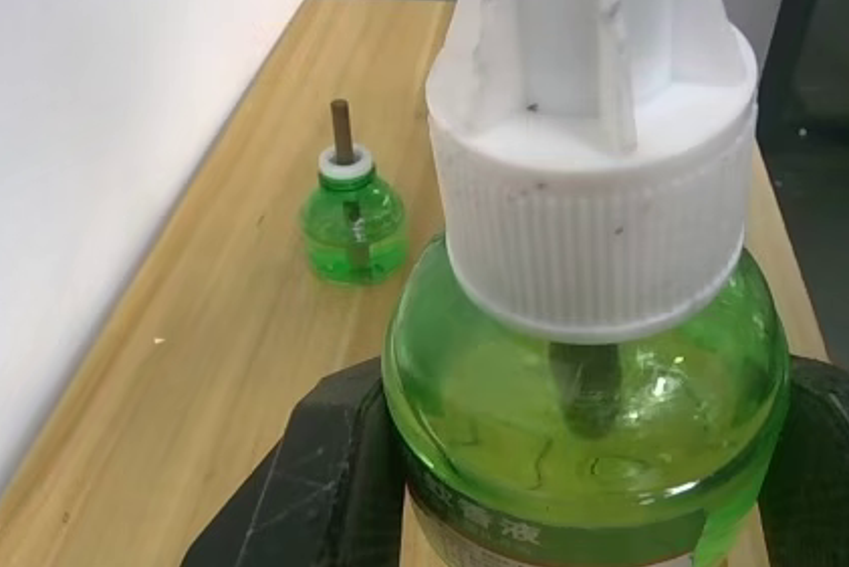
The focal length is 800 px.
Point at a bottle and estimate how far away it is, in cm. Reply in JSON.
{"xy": [583, 368], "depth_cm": 6.7}
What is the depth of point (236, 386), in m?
0.303
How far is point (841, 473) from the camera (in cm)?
7.0
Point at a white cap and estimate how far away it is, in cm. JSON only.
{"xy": [593, 91], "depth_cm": 5.7}
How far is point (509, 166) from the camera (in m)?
0.057
